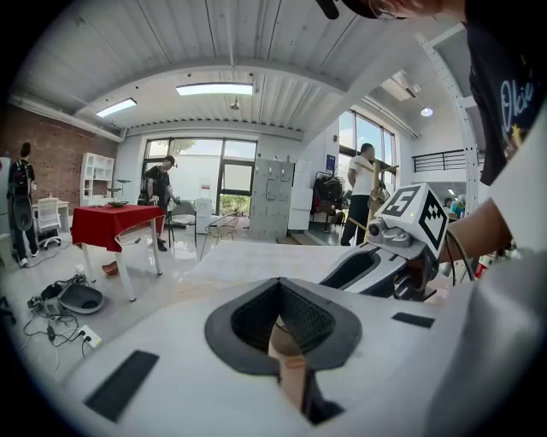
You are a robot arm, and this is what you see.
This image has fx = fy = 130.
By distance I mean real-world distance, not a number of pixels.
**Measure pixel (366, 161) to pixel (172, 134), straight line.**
4.6 m.

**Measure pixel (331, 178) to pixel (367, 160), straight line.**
1.4 m.

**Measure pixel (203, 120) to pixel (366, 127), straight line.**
5.8 m.

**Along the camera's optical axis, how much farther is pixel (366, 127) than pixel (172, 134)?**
1.3 m.

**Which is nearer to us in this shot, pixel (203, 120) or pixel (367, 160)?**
Pixel (367, 160).

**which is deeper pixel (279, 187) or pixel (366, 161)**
Pixel (279, 187).

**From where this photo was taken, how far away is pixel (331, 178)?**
3.0 m.

